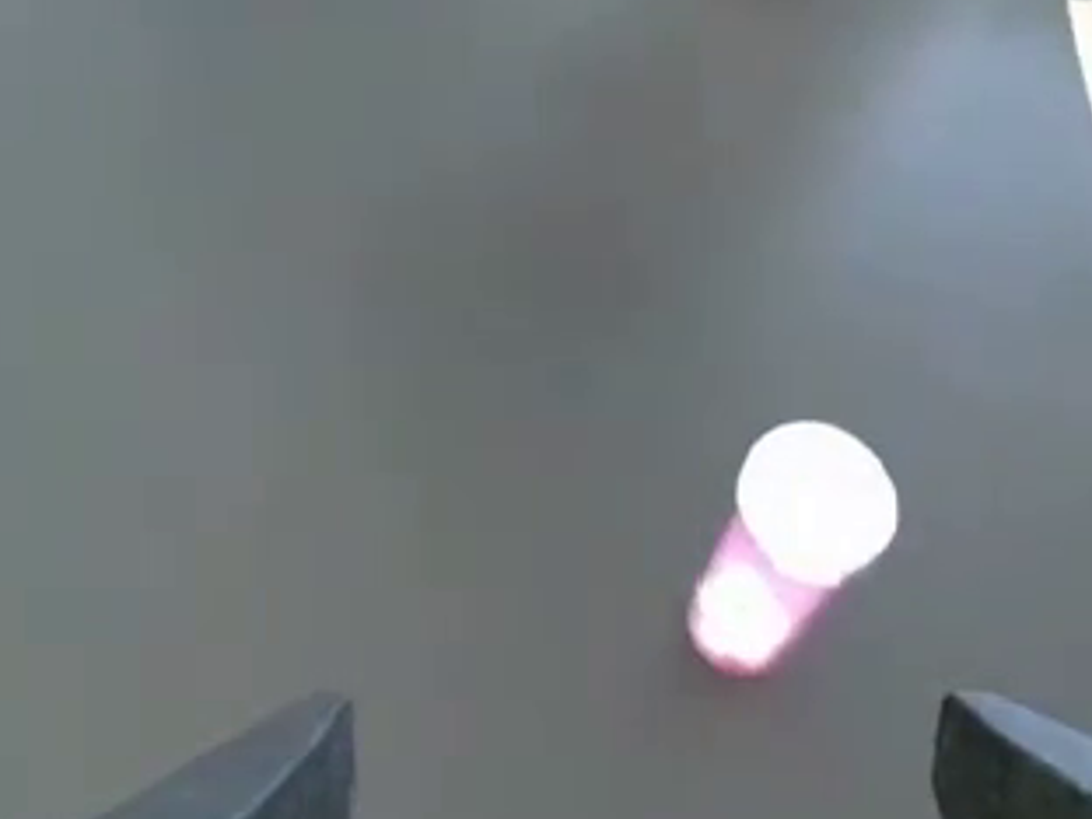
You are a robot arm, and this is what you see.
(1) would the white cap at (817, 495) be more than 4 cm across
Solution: No
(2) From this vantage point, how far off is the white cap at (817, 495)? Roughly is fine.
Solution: About 20 cm
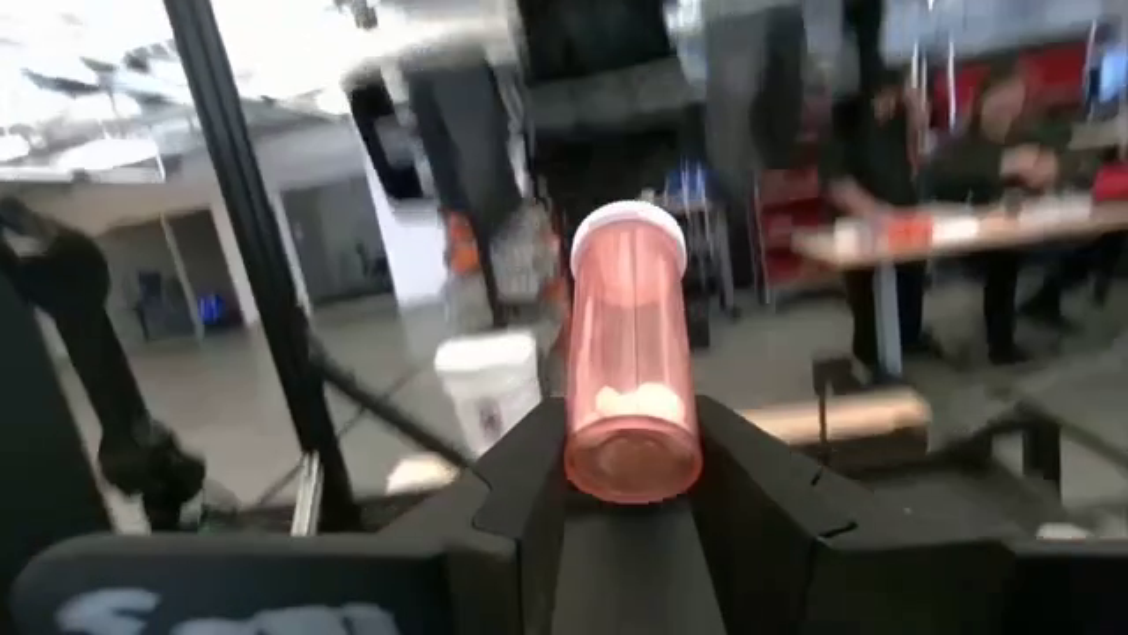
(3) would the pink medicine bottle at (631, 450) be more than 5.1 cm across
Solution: No
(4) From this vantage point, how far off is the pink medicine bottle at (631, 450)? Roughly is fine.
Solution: About 9 cm
